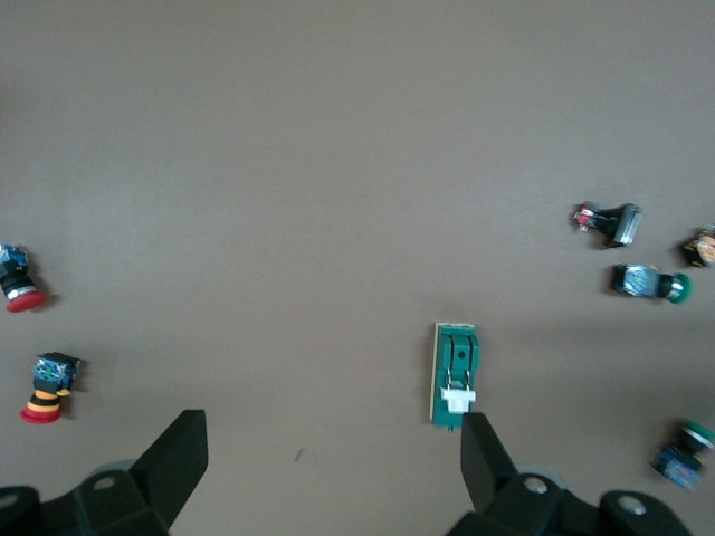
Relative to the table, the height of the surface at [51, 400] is 2.3 cm.
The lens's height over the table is 52.9 cm.
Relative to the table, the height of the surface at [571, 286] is 0.0 cm.
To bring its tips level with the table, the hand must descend 36.5 cm.
